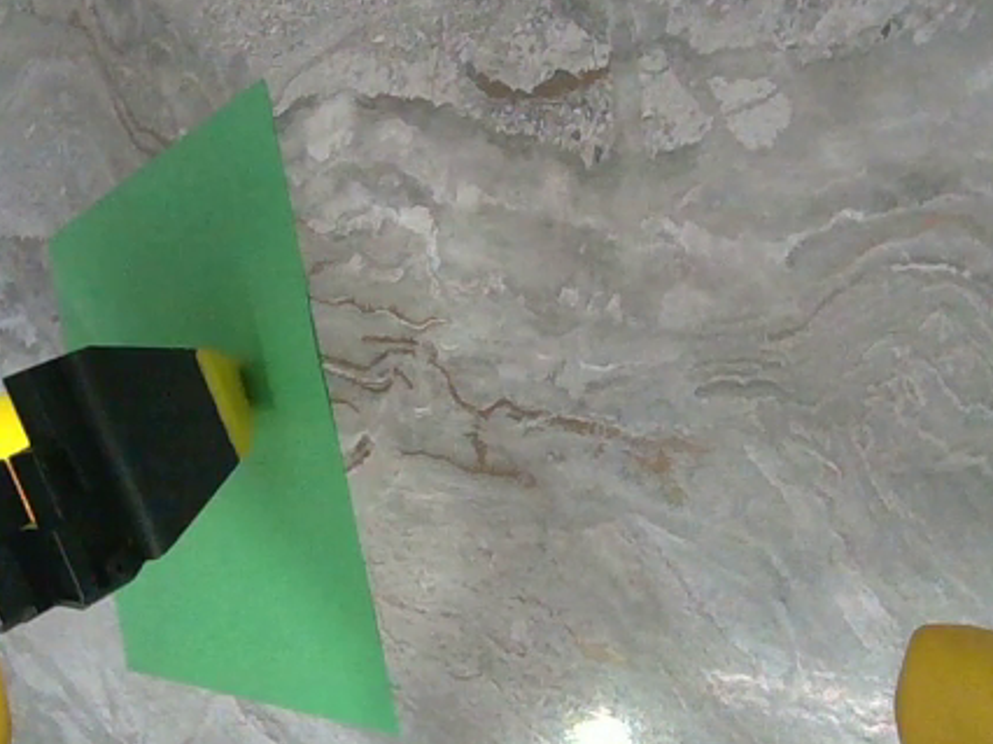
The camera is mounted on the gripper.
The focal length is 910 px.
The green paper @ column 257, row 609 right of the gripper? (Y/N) N
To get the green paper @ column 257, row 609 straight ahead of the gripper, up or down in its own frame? down
